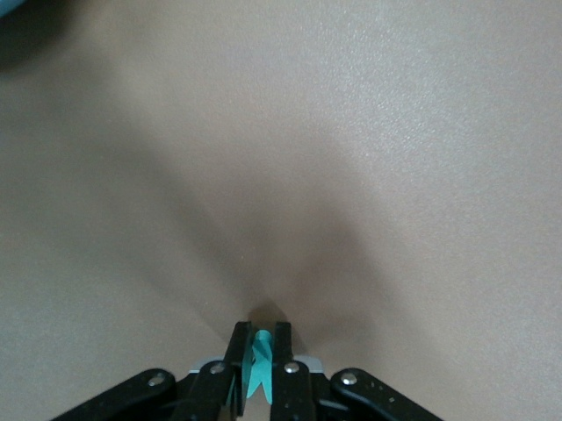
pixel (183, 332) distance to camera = 163 millimetres
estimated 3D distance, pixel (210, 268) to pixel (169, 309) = 29 millimetres
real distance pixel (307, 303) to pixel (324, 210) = 43 millimetres
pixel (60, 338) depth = 170 millimetres
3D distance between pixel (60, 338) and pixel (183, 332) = 65 millimetres
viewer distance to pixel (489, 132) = 135 millimetres
